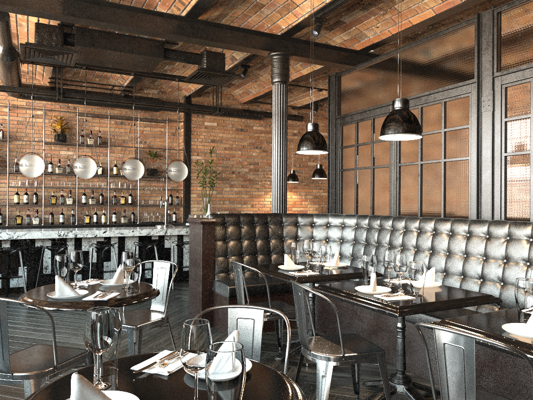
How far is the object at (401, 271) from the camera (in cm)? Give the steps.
Edges: (404, 254), (399, 293)
True span: about 25.5 cm
Span in the image = sqrt((404 - 399)^2 + (293 - 254)^2) = 39 px
Focal length: about 460 px
Distance = focal length * true span / span in the image = 460 * 25.5 / 39 = 300.8 cm
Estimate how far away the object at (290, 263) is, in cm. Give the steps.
Edges: (283, 255), (303, 268)
True span: about 20.4 cm
Span in the image = sqrt((303 - 283)^2 + (268 - 255)^2) = 24 px
Distance = focal length * true span / span in the image = 460 * 20.4 / 24 = 391.0 cm
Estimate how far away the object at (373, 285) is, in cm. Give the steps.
Edges: (371, 272), (390, 291)
True span: about 17.5 cm
Span in the image = sqrt((390 - 371)^2 + (291 - 272)^2) = 27 px
Distance = focal length * true span / span in the image = 460 * 17.5 / 27 = 298.1 cm
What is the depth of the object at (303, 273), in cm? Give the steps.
Edges: (290, 274), (317, 271)
True span: about 22.6 cm
Span in the image = sqrt((317 - 290)^2 + (274 - 271)^2) = 27 px
Distance = focal length * true span / span in the image = 460 * 22.6 / 27 = 385.0 cm
